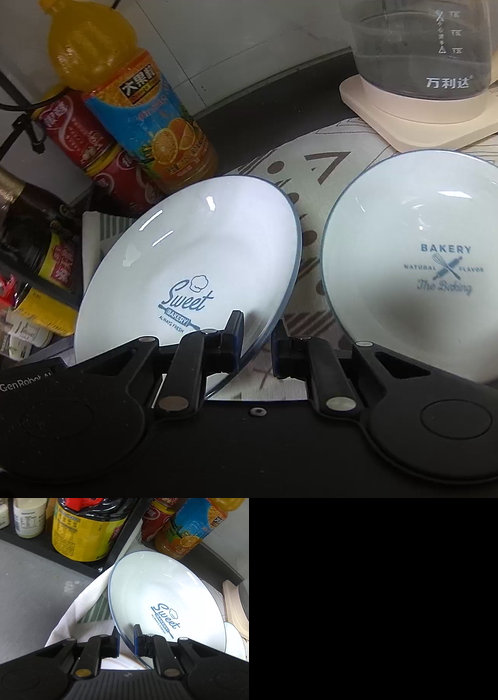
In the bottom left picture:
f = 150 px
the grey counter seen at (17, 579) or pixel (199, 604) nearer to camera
the grey counter seen at (17, 579)
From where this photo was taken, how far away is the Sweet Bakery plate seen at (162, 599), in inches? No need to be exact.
~9 inches
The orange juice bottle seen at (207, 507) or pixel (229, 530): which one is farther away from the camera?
pixel (229, 530)
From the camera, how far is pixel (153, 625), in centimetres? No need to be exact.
~19 centimetres
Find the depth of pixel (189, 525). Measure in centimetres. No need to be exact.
~23 centimetres
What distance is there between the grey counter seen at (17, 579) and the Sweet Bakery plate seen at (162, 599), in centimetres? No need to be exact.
~21 centimetres
